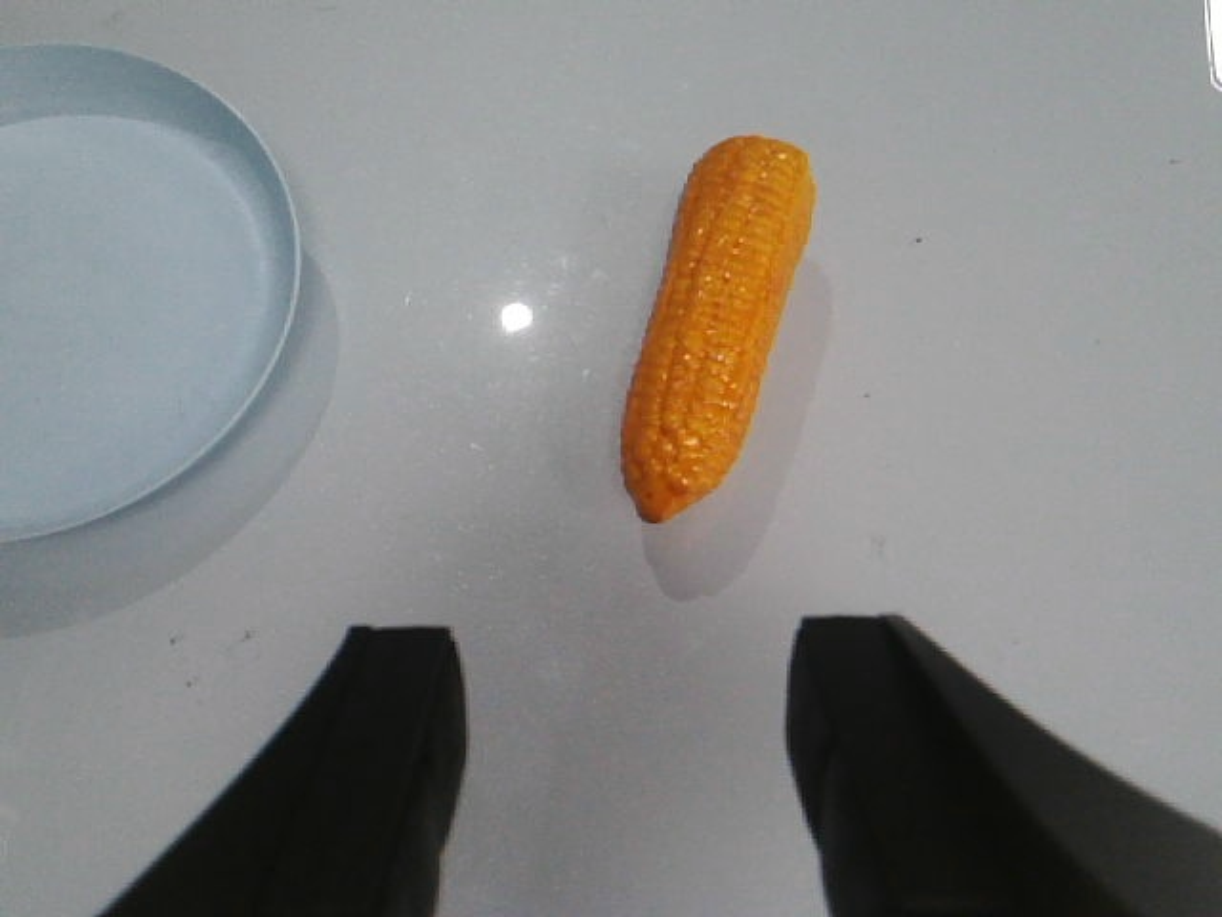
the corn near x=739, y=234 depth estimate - 29 centimeters
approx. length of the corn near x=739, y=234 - 13 centimeters
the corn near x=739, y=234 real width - 4 centimeters
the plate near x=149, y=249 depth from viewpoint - 36 centimeters
